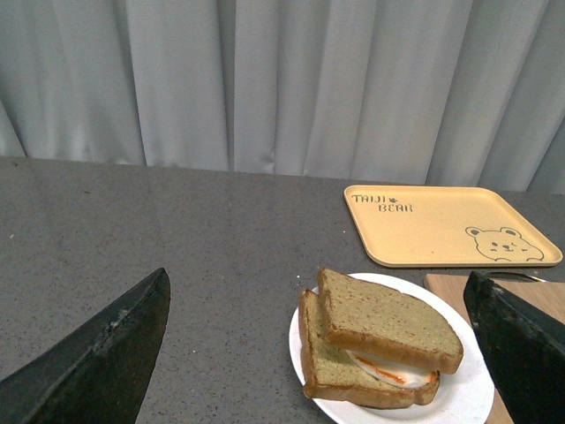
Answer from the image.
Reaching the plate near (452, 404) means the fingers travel fifteen centimetres right, twenty-five centimetres down and eleven centimetres forward.
